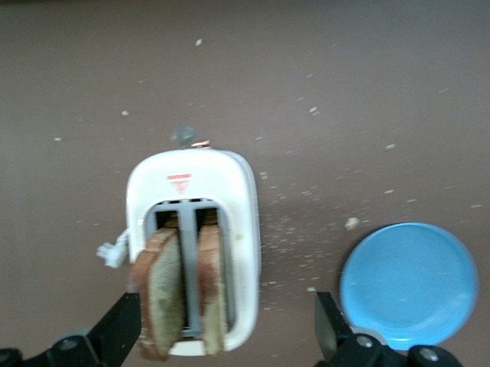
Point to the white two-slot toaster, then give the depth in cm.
<191, 180>, 29.8 cm

